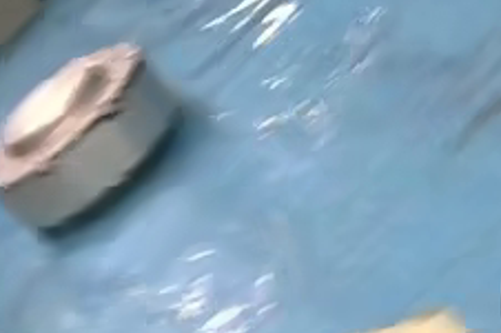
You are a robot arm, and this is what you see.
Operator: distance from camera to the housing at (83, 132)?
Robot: 36.0cm
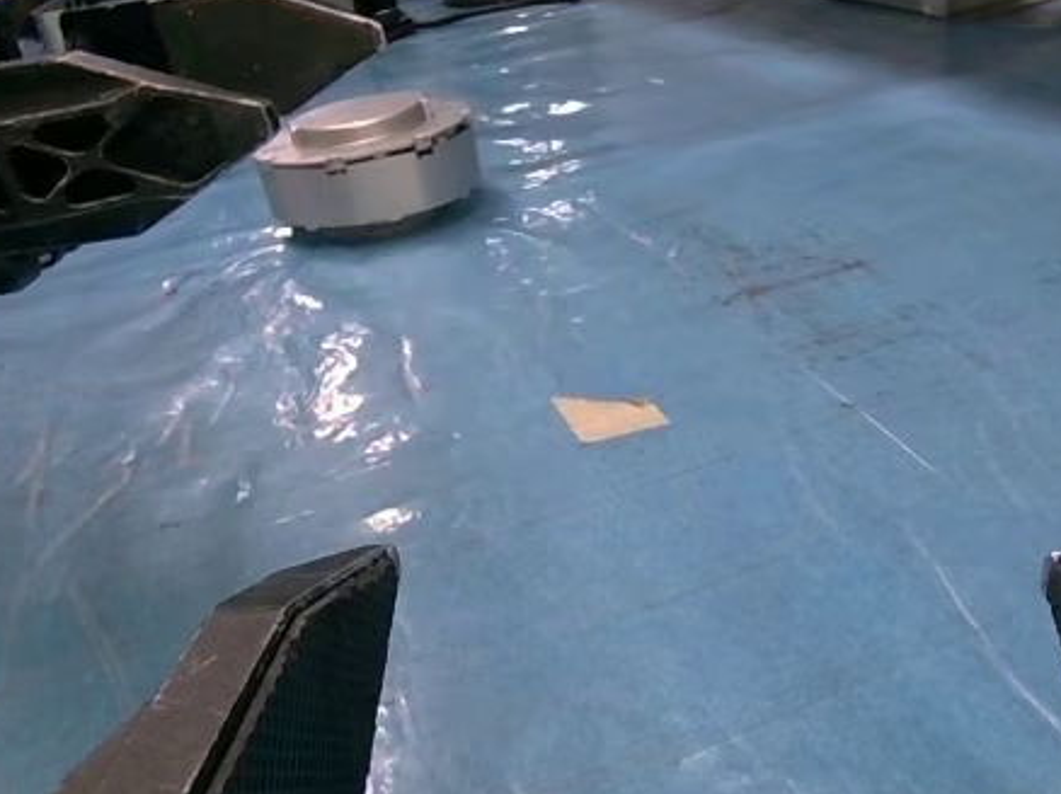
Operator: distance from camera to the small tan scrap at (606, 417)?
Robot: 25.5cm
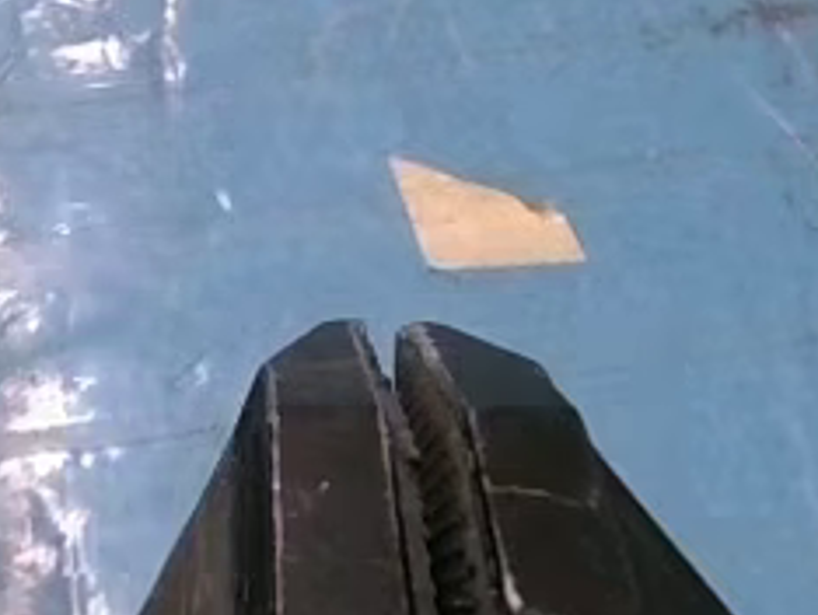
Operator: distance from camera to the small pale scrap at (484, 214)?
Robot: 22.1cm
